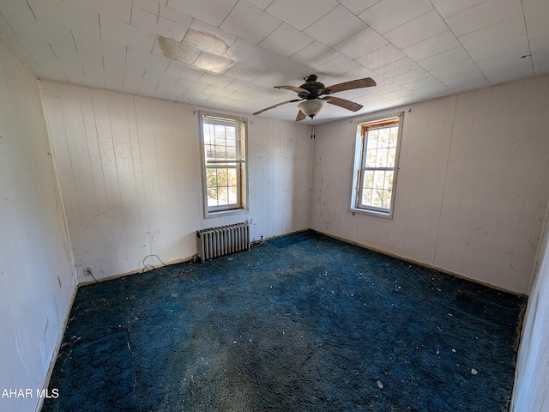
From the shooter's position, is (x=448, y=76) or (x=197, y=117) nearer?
(x=448, y=76)

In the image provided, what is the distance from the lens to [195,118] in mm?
3074

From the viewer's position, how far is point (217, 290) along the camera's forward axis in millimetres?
2518

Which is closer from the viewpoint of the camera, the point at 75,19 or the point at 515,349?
the point at 75,19

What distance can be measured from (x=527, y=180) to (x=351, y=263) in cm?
213

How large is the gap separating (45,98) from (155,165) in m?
1.16

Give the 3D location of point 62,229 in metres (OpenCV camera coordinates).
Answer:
(-2.25, 0.25, 2.25)

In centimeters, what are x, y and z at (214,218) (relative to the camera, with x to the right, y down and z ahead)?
(-99, 20, 348)

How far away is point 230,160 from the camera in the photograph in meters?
3.57

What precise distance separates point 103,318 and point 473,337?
10.9ft

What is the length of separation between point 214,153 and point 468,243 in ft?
12.2

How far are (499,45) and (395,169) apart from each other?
1.84m

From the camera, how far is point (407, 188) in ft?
10.5

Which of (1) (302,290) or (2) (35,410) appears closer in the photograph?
(2) (35,410)

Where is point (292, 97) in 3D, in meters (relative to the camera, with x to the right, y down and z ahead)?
(0.22, -1.38, 2.70)

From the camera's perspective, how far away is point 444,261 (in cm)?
289

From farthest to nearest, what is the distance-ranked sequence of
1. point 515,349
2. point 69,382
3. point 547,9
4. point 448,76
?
point 448,76, point 515,349, point 69,382, point 547,9

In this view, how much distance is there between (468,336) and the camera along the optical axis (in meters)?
1.83

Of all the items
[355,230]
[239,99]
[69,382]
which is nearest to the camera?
[69,382]

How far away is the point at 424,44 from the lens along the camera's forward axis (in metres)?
1.54

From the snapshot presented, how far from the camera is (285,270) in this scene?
9.86ft

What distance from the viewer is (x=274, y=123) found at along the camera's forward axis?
392 cm

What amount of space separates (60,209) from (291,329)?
8.85 ft
